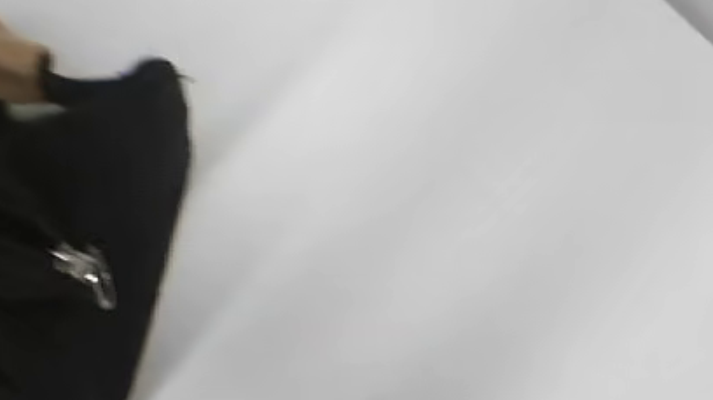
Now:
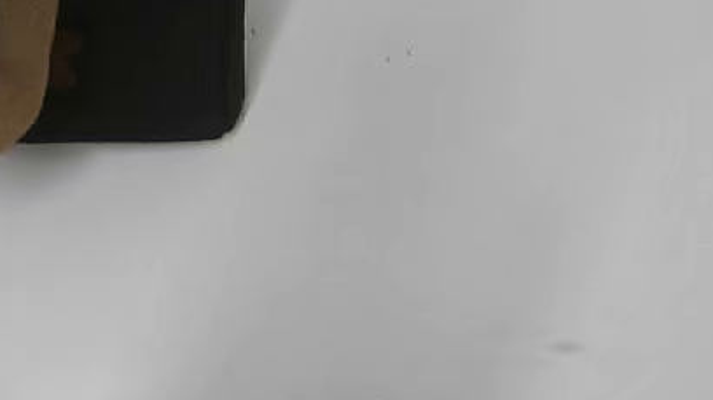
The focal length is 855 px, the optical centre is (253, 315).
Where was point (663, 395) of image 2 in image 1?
out of view
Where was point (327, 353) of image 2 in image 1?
out of view
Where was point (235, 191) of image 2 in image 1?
out of view
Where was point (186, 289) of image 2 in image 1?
out of view
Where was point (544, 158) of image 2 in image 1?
out of view
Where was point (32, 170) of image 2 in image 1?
out of view
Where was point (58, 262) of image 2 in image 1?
out of view
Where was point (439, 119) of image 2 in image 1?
out of view
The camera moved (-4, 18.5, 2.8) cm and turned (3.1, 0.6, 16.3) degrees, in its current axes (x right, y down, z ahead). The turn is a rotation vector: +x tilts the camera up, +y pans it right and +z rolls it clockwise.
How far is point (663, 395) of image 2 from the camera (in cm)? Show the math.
Match in image 1: out of view, so can't triangulate
Depth ≈ 35.6 cm
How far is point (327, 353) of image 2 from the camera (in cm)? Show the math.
Match in image 1: out of view, so can't triangulate
Depth ≈ 34.7 cm
